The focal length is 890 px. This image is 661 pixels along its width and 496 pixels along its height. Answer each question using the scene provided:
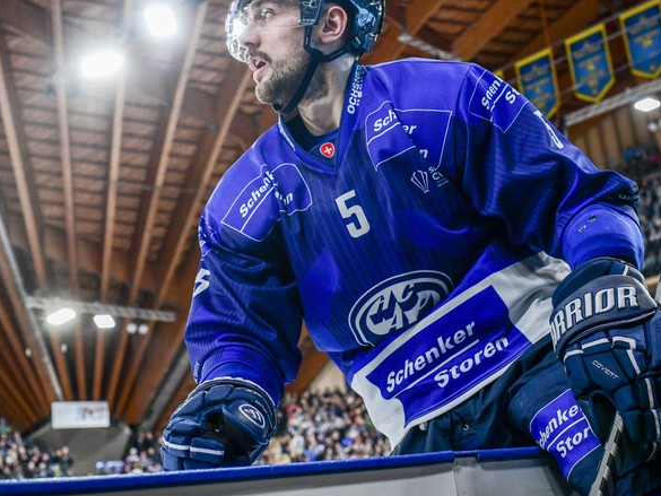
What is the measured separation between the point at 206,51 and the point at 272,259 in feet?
38.3

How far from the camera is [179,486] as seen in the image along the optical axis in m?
1.09

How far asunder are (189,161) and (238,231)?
14.3 metres

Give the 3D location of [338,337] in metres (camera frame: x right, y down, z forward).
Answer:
(0.02, 0.20, 1.97)

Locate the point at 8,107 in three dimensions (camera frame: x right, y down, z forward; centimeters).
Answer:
(-452, -197, 1282)

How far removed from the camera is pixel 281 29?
2074mm

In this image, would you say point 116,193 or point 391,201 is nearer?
point 391,201

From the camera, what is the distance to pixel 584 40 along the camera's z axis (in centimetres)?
1409

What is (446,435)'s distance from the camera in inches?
71.0

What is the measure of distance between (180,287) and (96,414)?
652cm

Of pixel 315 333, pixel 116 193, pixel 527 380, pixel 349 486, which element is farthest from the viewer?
pixel 116 193

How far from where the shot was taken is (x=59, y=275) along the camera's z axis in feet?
67.6

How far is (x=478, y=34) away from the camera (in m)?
15.6

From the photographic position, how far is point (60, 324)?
21787 millimetres

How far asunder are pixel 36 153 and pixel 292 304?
13.8 metres

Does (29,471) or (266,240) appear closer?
(266,240)

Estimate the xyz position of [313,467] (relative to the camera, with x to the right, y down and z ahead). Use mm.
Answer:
(-22, 296, 1213)

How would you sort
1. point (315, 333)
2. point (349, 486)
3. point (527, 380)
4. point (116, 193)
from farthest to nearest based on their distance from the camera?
1. point (116, 193)
2. point (315, 333)
3. point (527, 380)
4. point (349, 486)

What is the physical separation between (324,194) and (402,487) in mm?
790

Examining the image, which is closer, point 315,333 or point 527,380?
point 527,380

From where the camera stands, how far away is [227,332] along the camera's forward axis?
1989 mm

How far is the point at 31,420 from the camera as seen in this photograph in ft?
83.7

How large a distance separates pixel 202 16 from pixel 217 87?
260 cm
